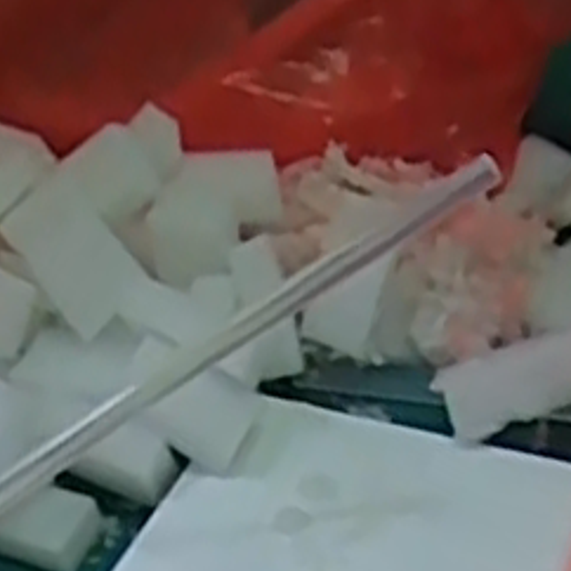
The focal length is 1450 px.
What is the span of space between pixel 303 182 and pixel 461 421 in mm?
111

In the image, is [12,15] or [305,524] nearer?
[305,524]

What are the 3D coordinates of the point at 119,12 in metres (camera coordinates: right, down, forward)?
(-0.064, -0.104, 0.549)

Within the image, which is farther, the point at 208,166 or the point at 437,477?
the point at 208,166

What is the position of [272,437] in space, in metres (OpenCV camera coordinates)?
(-0.004, 0.049, 0.472)

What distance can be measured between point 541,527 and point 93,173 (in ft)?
0.624

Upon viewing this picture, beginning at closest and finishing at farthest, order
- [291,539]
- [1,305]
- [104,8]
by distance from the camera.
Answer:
[291,539]
[1,305]
[104,8]

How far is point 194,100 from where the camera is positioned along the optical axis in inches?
21.70

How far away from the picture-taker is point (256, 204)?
517 mm

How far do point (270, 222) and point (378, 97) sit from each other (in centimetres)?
6.4

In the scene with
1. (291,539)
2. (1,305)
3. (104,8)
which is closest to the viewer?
(291,539)

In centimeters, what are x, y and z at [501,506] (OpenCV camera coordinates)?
(6.6, 6.7, 44.6)

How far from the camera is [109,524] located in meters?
0.462

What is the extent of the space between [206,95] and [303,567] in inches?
7.83

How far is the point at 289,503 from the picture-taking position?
450mm

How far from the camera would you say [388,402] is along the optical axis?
0.494m

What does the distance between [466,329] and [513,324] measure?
0.058ft

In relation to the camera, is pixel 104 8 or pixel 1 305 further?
pixel 104 8

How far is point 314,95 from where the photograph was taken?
1.764 ft

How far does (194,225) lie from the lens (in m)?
0.503

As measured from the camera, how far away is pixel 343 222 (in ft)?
1.632

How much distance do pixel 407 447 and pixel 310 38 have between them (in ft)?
0.534

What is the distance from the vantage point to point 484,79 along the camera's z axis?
0.558 m
